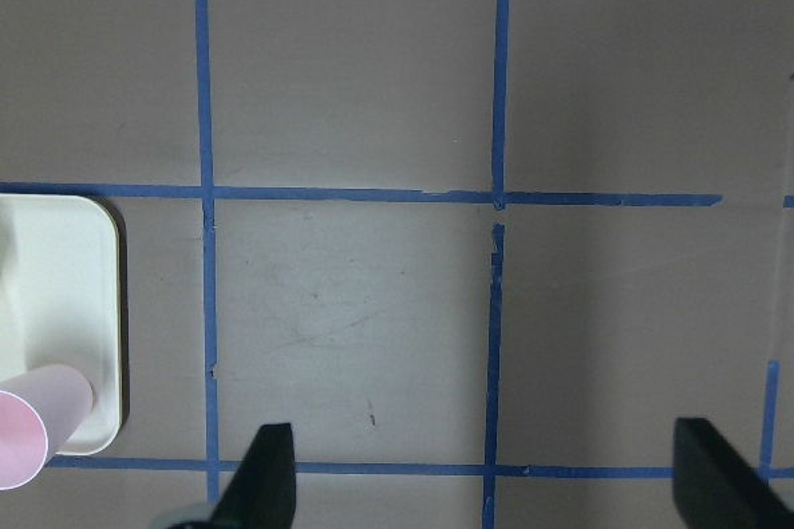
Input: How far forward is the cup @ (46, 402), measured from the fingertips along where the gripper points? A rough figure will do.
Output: 29 cm
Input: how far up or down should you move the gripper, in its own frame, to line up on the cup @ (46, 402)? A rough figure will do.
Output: 12 cm down
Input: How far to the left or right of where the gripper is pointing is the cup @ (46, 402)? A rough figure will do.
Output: 30 cm to the left
